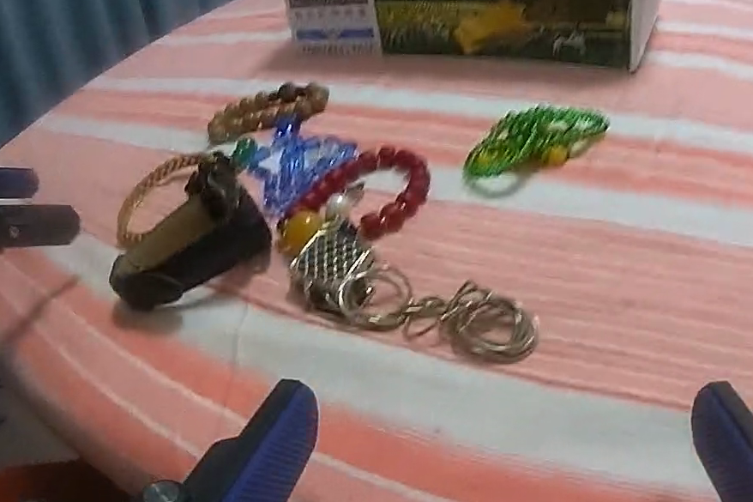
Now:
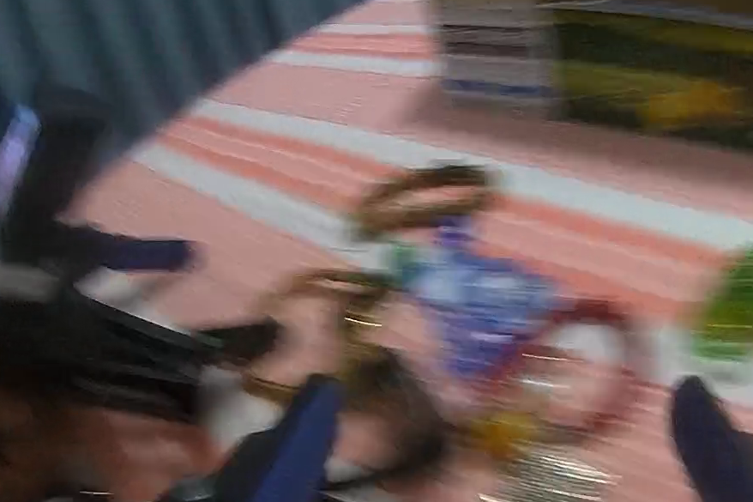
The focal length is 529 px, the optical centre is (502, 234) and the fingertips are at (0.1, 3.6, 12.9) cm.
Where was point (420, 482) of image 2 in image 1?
[239, 278]
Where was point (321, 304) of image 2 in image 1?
[176, 184]
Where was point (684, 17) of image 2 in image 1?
out of view
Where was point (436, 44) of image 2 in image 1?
[288, 6]
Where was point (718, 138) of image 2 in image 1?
[525, 53]
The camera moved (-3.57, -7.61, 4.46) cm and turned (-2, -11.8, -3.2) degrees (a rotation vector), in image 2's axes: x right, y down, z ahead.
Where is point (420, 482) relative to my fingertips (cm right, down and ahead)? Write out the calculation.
In image 1: (239, 278)
Lens distortion: too large to triangulate
Estimated depth ≈ 16.0 cm
Right of the camera ≈ -2.7 cm
Down from the camera ≈ 8.2 cm
From the fingertips = (right, down, depth) - fingertips = (-2.7, 8.2, 16.0) - (0.1, 3.6, 12.9) = (-2.8, 4.6, 3.1) cm
Between the fingers? no
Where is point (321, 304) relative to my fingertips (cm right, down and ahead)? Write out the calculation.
In image 1: (176, 184)
Lens distortion: too large to triangulate
Estimated depth ≈ 23.2 cm
Right of the camera ≈ -8.3 cm
Down from the camera ≈ 3.2 cm
From the fingertips = (right, down, depth) - fingertips = (-8.3, 3.2, 23.2) - (0.1, 3.6, 12.9) = (-8.4, -0.4, 10.3) cm
Between the fingers? no
